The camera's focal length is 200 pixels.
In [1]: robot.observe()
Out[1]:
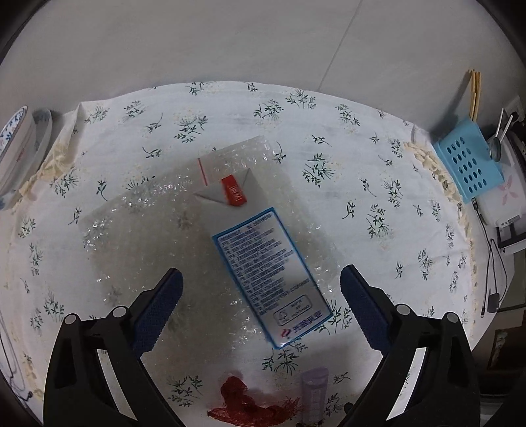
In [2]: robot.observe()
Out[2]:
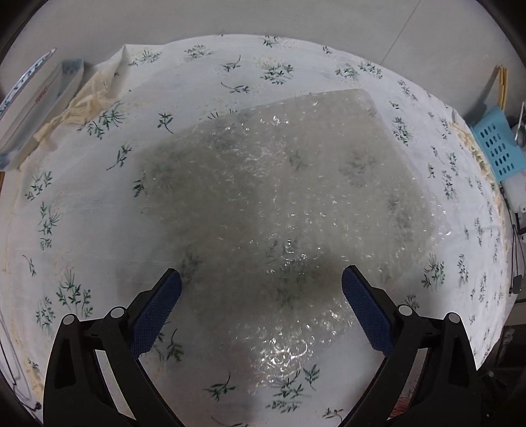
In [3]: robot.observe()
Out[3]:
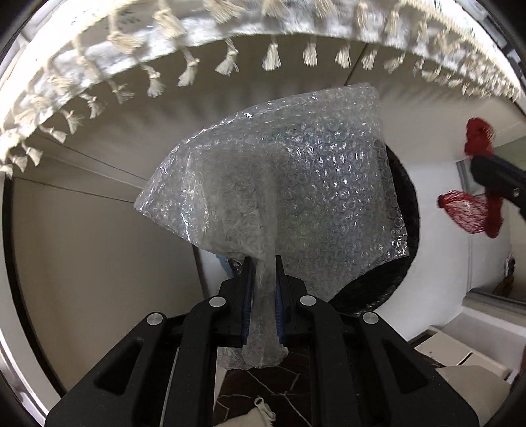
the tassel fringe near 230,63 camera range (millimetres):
115
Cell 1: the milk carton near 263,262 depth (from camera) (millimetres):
111
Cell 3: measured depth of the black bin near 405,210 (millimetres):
250
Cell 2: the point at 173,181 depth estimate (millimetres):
129
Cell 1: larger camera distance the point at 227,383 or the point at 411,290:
point at 411,290
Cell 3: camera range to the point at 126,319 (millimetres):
302
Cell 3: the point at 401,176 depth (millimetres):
241
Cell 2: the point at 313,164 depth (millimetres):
146
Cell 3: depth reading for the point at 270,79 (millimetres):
188
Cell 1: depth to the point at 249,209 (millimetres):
120
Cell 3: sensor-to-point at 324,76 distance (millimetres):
186
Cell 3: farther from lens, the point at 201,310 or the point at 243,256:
point at 243,256
